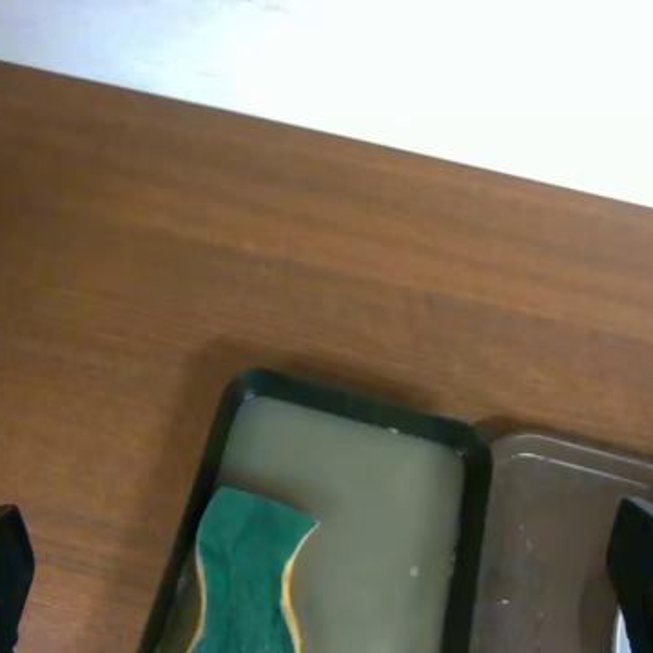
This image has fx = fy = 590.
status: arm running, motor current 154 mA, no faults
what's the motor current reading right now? the motor current is 154 mA.
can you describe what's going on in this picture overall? a brown wood-grain surface takes up most of the view, with a bright white area beyond its edge at the top. near the bottom there's a black-rimmed tray with a green cloth-like piece with yellowish edges in it, and a brown tray sits right beside it. dark gripper parts poke in at the left and right edges.
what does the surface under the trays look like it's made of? wood, or a wood-look finish
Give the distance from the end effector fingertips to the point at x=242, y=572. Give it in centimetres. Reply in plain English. I'd put it at 29.4 cm.
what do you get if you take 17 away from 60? 43
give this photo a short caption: green cloth-like item in a black-rimmed tray
